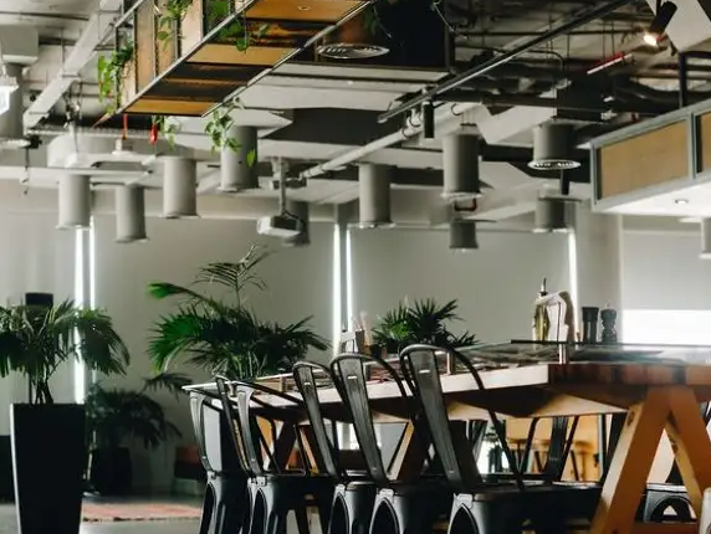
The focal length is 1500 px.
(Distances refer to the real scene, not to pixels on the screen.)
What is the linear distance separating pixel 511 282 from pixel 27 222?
5.64 metres

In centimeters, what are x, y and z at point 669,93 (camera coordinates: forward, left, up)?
(1084, -226, 125)

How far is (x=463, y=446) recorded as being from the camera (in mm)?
3963

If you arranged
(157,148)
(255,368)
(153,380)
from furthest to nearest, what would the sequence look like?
(153,380) → (157,148) → (255,368)

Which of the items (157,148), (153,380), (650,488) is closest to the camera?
(650,488)

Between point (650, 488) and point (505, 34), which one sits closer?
point (650, 488)

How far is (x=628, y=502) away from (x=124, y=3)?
5579mm

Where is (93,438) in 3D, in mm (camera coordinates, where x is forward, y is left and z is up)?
(15742, 2738, -1801)

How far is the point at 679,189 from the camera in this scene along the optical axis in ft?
30.4

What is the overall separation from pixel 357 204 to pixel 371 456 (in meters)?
12.8

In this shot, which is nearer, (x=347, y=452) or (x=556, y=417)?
(x=556, y=417)

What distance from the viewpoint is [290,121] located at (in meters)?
11.5

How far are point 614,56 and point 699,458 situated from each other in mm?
6335

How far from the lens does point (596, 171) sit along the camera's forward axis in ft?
33.8

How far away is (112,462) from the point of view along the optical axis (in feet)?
51.4

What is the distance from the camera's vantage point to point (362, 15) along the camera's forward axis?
6468 millimetres

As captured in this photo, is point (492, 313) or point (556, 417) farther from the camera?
point (492, 313)

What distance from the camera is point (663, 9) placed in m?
7.77

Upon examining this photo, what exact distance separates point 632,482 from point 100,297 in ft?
43.0

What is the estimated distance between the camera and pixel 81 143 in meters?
12.4

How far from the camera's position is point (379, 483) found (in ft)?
14.1

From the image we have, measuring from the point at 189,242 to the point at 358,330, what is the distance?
11236 millimetres

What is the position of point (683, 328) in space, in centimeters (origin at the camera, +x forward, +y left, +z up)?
(1741, -379, -71)
